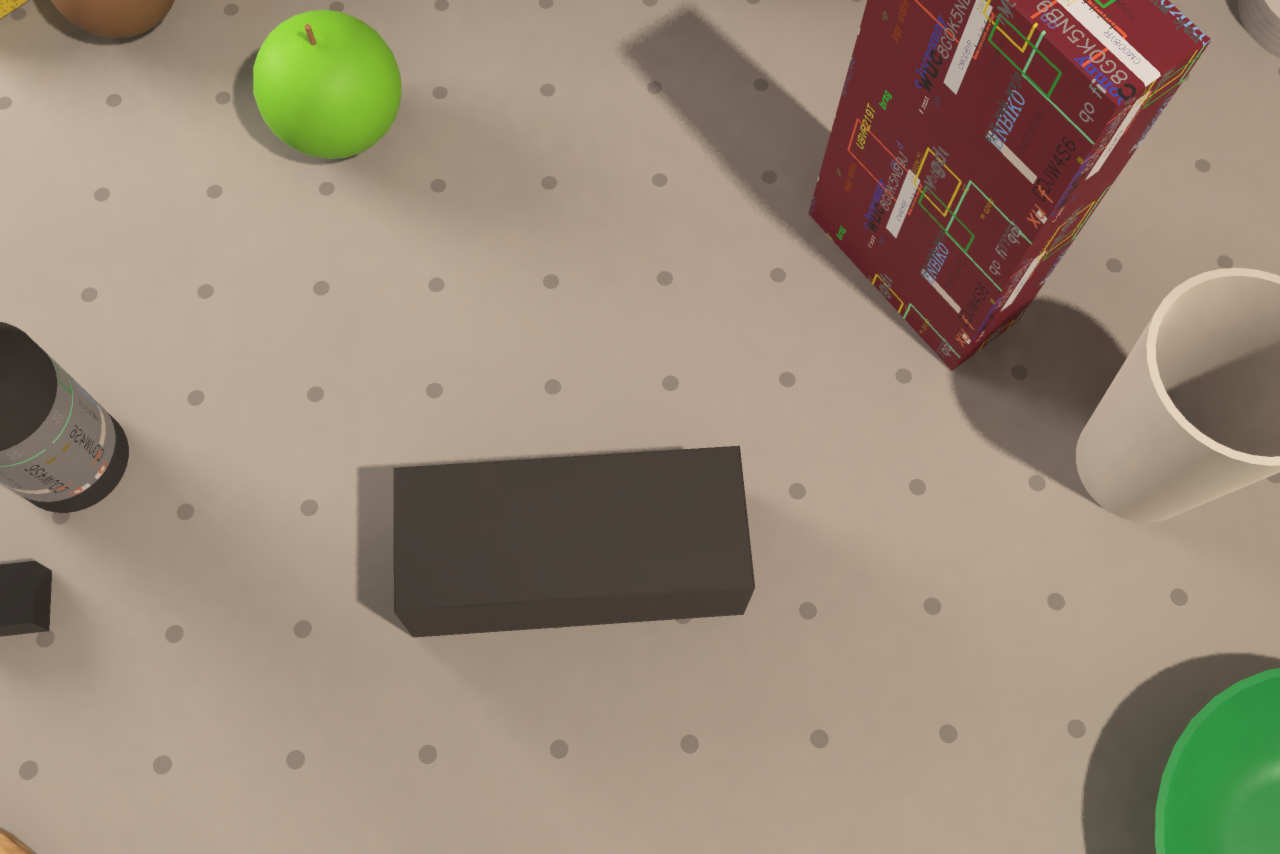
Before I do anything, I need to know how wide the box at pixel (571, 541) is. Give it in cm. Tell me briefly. The box at pixel (571, 541): about 6.3 centimetres.
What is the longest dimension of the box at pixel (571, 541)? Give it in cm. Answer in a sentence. It comes to about 12.6 centimetres.
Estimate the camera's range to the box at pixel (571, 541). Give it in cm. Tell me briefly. Depth: 44.8 centimetres.
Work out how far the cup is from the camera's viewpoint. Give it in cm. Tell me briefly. 48.6 centimetres, roughly.
